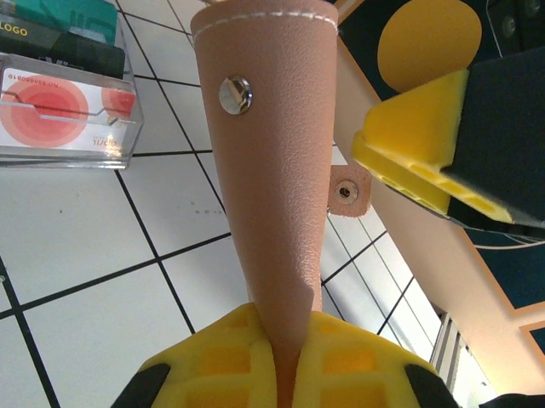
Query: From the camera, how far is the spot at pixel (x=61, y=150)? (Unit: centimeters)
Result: 25.2
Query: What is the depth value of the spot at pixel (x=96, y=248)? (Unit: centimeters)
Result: 24.5
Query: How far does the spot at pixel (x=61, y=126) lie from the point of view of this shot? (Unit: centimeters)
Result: 24.1
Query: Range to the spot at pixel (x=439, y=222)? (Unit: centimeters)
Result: 65.9
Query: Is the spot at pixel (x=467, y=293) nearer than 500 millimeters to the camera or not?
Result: No
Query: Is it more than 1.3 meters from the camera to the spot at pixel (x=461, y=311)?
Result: No
